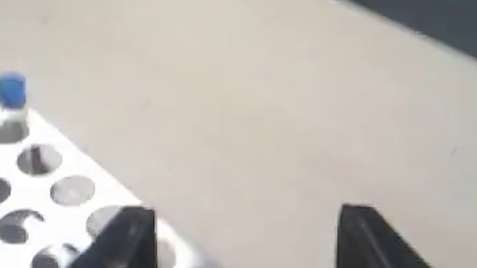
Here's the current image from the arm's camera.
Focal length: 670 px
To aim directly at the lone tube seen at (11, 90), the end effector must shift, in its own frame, down.
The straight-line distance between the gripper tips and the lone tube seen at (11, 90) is 20.4cm.
